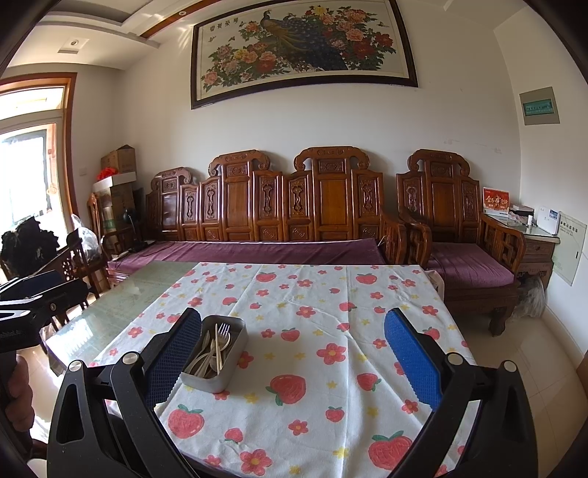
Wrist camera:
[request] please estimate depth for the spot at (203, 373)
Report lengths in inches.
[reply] It's roughly 16.7 inches from the lens.
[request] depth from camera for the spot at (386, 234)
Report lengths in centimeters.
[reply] Roughly 123.1 centimeters.
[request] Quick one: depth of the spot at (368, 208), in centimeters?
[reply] 144.6 centimeters or so.
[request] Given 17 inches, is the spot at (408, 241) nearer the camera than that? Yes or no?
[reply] no
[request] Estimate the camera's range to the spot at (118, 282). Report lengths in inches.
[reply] 55.5 inches from the camera.
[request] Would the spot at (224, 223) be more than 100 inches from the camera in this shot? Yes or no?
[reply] no
